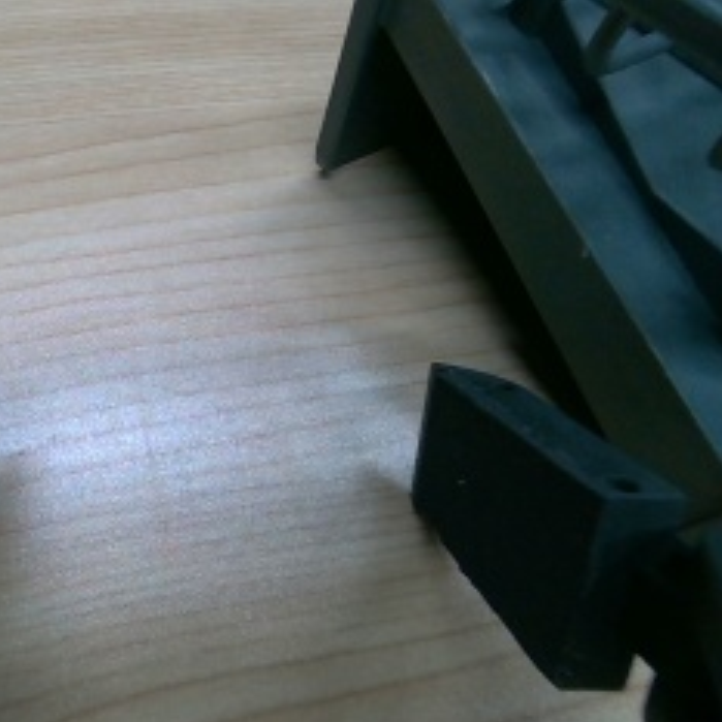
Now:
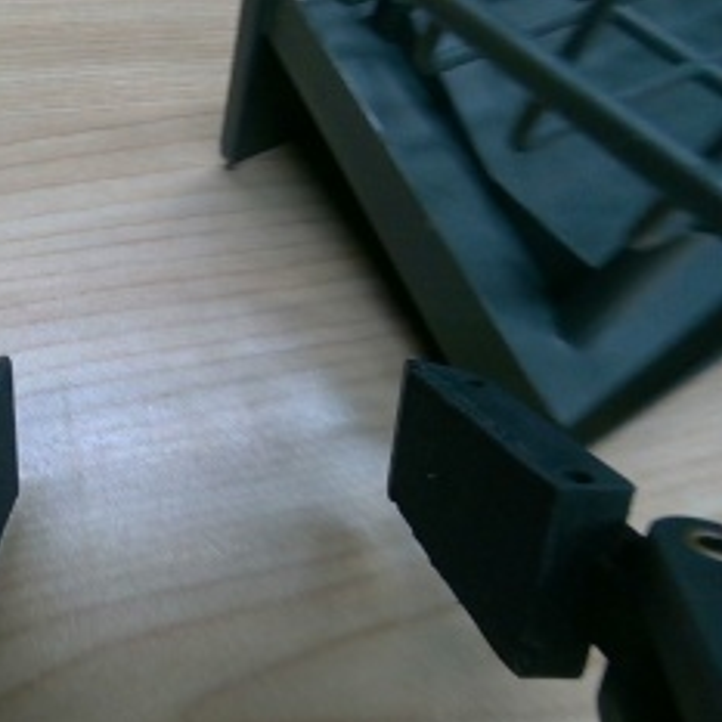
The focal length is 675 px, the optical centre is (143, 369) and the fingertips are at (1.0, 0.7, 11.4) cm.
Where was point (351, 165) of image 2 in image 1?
[481, 178]
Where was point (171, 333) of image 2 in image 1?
[262, 363]
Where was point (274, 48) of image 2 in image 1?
[392, 41]
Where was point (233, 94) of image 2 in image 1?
[337, 93]
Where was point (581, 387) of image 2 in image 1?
out of view
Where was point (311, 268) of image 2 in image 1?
[419, 290]
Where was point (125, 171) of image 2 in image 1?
[209, 179]
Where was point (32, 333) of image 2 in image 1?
[110, 361]
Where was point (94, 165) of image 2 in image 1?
[175, 172]
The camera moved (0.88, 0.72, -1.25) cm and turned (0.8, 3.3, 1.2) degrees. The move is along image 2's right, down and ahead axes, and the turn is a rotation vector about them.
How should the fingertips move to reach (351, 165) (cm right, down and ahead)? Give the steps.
In image 1: (481, 178)
Lens distortion: small
Without the rotation = (481, 178) rotated by (-0.8, -3.3, -1.2) degrees = (429, 187)
Parallax in x = 429 - 351 = 78 px
Pixels from centre = 429 - 143 = 286 px
Depth = (focal length * move right - pixels from centre * move ahead) / parallax = (675 * 0.88 - 286 * (-1.25)) / 78 = (594 - (-357.5)) / 78 = 951.5 / 78 = 12.2 cm
Right of the camera = (x - centre x) * depth / focal length = (351 - 143) * 12.2 / 675 = 3.8 cm
Down from the camera = (y - centre y) * depth / focal length = (165 - 369) * 12.2 / 675 = -3.7 cm
Offset = (right, down, depth) - fingertips = (3.8, -3.7, 12.2) - (1.0, 0.7, 11.4) = (2.8, -4.4, 0.8) cm
Between the fingers? no
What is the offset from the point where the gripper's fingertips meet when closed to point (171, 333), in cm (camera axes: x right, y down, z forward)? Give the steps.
In image 1: (262, 363)
Lens distortion: small
Without the rotation = (262, 363) rotated by (-0.8, -3.3, -1.2) degrees = (222, 370)
Parallax in x = 222 - 171 = 51 px
Pixels from centre = 222 - 143 = 79 px
Depth = (focal length * move right - pixels from centre * move ahead) / parallax = (675 * 0.88 - 79 * (-1.25)) / 51 = (594 - (-98.75)) / 51 = 692.75 / 51 = 13.6 cm
Right of the camera = (x - centre x) * depth / focal length = (171 - 143) * 13.6 / 675 = 0.6 cm
Down from the camera = (y - centre y) * depth / focal length = (333 - 369) * 13.6 / 675 = -0.7 cm
Offset = (right, down, depth) - fingertips = (0.6, -0.7, 13.6) - (1.0, 0.7, 11.4) = (-0.4, -1.4, 2.2) cm
Between the fingers? no
